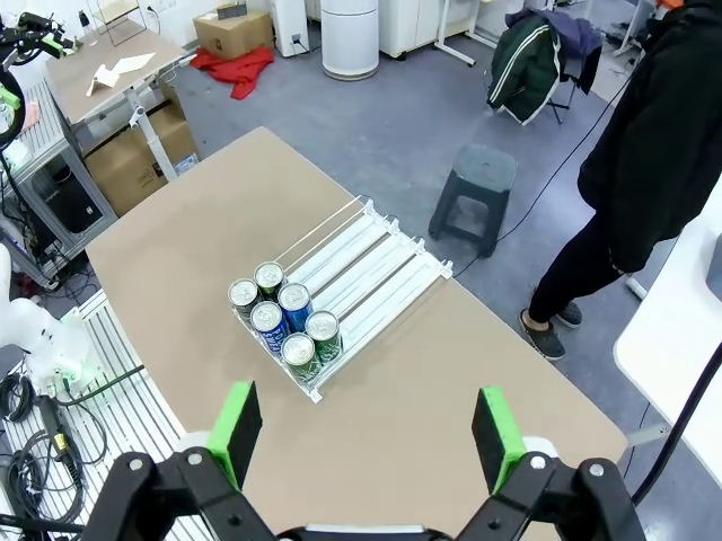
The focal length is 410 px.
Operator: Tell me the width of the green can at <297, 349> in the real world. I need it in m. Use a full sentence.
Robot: Width-wise, the green can at <297, 349> comes in at 0.048m.
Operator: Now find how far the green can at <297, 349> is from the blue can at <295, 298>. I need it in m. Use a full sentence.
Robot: The estimated distance from the green can at <297, 349> to the blue can at <295, 298> is 0.088m.
